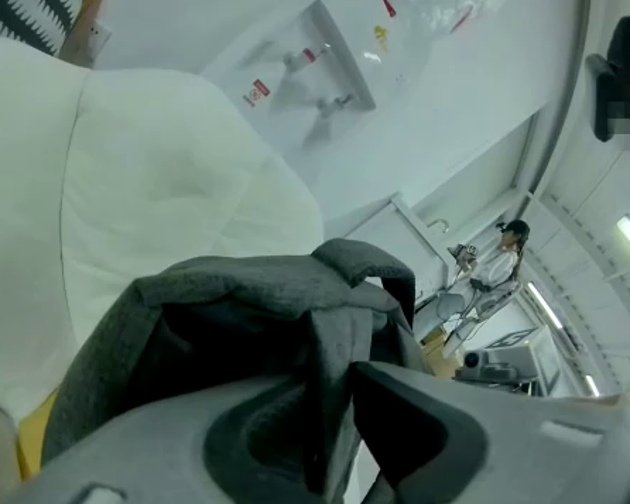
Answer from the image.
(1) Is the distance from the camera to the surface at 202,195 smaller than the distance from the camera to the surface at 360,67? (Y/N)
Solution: Y
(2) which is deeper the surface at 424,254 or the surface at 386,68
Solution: the surface at 424,254
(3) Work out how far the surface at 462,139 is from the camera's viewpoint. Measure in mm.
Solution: roughly 974 mm
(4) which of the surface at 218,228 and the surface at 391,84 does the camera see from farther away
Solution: the surface at 391,84
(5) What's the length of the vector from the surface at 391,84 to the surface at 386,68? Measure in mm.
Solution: roughly 38 mm
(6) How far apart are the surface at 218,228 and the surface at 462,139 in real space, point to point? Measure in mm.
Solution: roughly 1338 mm
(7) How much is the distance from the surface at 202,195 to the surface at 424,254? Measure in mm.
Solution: roughly 998 mm
